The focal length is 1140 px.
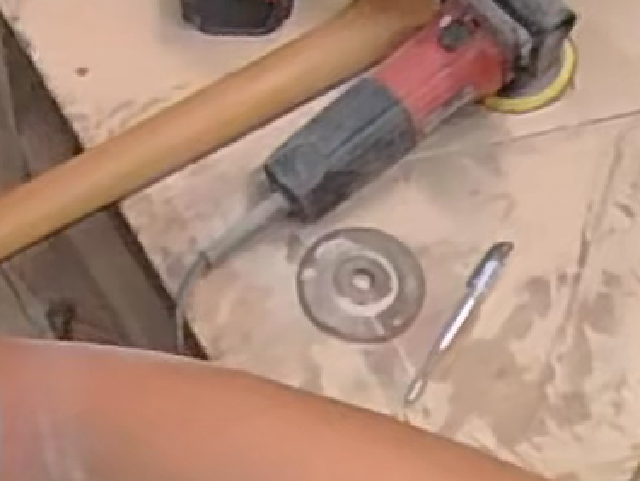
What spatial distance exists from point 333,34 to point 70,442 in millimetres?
587

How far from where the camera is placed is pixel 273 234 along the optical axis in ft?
2.676

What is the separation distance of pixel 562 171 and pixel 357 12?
200 millimetres

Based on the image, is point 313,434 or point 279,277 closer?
point 313,434

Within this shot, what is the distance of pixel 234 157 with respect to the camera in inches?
33.42

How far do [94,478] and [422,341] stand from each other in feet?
1.532

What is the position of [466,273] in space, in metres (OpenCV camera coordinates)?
(0.104, 0.023, 0.825)

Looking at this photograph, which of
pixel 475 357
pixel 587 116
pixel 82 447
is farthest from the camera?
pixel 587 116

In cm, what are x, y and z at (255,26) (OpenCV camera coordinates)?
(-5.2, -17.2, 90.4)

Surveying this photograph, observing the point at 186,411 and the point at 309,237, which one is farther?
the point at 309,237

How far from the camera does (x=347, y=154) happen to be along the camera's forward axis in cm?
79.1

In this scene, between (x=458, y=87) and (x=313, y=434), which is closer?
(x=313, y=434)

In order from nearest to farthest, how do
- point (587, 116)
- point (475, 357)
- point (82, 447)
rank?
point (82, 447)
point (475, 357)
point (587, 116)

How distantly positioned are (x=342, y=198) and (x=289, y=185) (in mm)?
49

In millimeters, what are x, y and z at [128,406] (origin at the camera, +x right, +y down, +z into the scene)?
(-60, 52, 358)

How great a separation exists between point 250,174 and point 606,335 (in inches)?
10.86

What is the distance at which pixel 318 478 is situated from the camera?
1.208 ft

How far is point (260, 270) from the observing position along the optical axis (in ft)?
2.643

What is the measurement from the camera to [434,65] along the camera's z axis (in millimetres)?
805

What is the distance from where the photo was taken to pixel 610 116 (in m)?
0.892

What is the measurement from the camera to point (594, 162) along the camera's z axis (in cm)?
87.8

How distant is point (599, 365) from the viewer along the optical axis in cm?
80.2

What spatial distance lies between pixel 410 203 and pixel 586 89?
176 millimetres
